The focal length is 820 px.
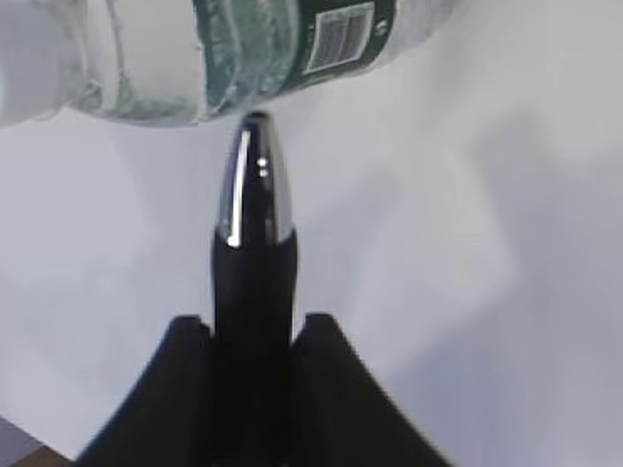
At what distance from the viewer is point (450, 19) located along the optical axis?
1.009ft

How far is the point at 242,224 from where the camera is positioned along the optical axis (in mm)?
102

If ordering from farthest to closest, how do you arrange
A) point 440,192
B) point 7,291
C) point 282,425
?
point 7,291 > point 440,192 > point 282,425

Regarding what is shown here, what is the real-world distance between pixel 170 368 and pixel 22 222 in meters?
0.51

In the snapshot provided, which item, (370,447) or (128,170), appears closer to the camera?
(370,447)

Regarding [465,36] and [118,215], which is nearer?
[465,36]

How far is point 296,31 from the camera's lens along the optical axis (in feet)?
0.81

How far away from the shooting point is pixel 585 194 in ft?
0.98

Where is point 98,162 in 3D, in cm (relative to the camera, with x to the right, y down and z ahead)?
(-12.9, -4.3, 49.0)

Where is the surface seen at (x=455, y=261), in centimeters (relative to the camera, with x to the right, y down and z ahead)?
(5.8, 1.1, 34.2)

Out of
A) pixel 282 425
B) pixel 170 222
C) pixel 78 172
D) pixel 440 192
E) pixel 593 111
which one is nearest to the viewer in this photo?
pixel 282 425

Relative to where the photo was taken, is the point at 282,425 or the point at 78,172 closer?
the point at 282,425

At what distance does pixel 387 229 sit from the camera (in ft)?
1.18

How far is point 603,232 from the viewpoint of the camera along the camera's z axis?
29.8 centimetres

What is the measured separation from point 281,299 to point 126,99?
0.13 meters

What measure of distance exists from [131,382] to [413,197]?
27.3cm

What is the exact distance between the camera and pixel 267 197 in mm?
102

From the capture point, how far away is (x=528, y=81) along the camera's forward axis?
29.6 centimetres

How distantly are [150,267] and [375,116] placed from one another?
0.654 feet

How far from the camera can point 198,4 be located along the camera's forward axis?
221mm

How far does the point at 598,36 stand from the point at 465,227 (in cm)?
9.2

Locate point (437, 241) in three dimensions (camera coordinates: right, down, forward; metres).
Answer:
(0.052, 0.003, 0.345)

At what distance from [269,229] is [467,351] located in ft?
0.87
